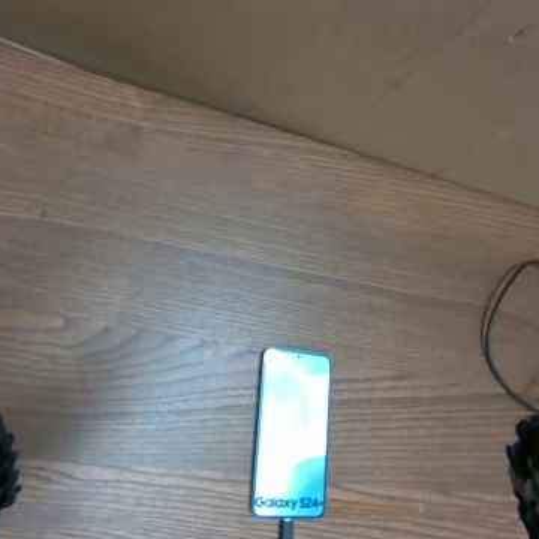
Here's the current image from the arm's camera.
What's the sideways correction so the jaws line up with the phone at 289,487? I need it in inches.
1.4 inches to the right
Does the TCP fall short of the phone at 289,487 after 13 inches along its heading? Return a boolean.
False
